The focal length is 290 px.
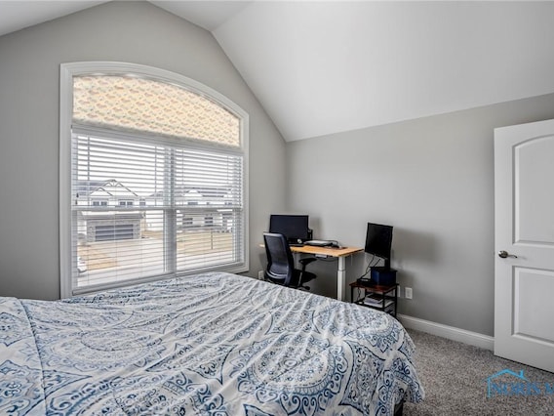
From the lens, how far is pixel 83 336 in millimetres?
1369

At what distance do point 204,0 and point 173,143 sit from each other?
1398 millimetres

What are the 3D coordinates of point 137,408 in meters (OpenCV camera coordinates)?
(-0.41, 0.59, 0.86)

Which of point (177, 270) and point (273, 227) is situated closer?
point (177, 270)

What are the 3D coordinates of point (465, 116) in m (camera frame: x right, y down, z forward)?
(1.78, -0.86, 2.75)

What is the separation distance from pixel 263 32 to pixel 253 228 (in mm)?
2223

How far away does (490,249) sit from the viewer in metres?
2.63

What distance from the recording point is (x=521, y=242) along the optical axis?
7.80 feet

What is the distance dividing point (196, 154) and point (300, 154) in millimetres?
1492

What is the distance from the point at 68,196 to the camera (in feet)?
7.81

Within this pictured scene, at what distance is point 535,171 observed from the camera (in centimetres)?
230

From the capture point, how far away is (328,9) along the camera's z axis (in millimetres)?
2583

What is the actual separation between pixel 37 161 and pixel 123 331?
5.37 ft

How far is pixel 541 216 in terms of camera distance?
2.27 m

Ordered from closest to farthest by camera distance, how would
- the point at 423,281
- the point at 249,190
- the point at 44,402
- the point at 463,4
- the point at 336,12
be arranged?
the point at 44,402 → the point at 463,4 → the point at 336,12 → the point at 423,281 → the point at 249,190

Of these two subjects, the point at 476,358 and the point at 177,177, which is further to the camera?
the point at 177,177

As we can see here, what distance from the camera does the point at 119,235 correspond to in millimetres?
2725

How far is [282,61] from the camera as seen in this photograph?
326 cm

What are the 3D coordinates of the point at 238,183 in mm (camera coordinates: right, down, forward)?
(-485, -314, 3707)

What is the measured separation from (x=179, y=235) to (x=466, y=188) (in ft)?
9.54

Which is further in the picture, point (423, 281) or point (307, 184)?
point (307, 184)

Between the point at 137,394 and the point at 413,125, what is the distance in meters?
3.21

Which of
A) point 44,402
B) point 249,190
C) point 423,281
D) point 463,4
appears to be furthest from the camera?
point 249,190
